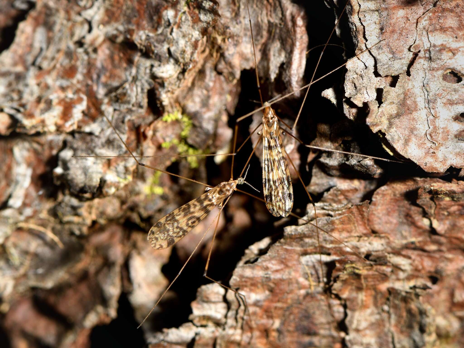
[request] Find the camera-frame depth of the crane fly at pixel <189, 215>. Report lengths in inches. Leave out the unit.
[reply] 1.7
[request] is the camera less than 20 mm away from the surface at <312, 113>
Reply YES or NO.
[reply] NO
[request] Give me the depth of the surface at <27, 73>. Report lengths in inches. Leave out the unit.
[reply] 1.4
